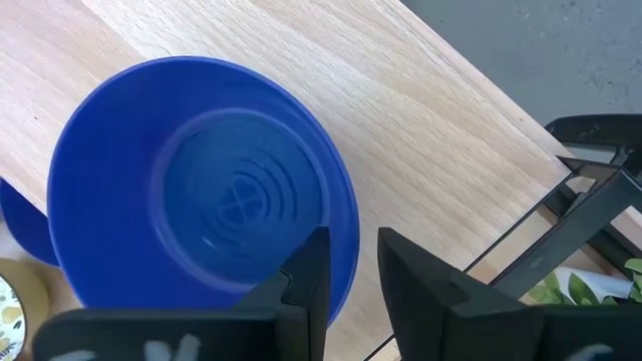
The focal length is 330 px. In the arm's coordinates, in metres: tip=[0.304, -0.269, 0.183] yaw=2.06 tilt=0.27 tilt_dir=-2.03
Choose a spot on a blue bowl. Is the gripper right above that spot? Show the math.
Blue bowl: pixel (199, 179)
Where the gripper would land: (360, 208)
Offset right in the image: about -0.075 m
Offset up in the image: about 0.013 m
Image right, in the arm's axes = (cos(yaw), sin(yaw)) = (cos(2.06), sin(2.06)) = (-0.470, 0.883)
Image up, in the arm's axes = (-sin(yaw), cos(yaw)) = (-0.883, -0.470)
Move = offset right * image right + offset up * image up = -0.075 * (-0.470, 0.883) + 0.013 * (-0.883, -0.470) = (0.024, -0.072) m
Target = tip + move = (0.304, -0.269) + (0.024, -0.072) = (0.328, -0.341) m
Distance to move = sqrt(0.024^2 + (-0.072)^2) = 0.076 m
Lined up (within 0.02 m)? 0.076 >= 0.02, so no
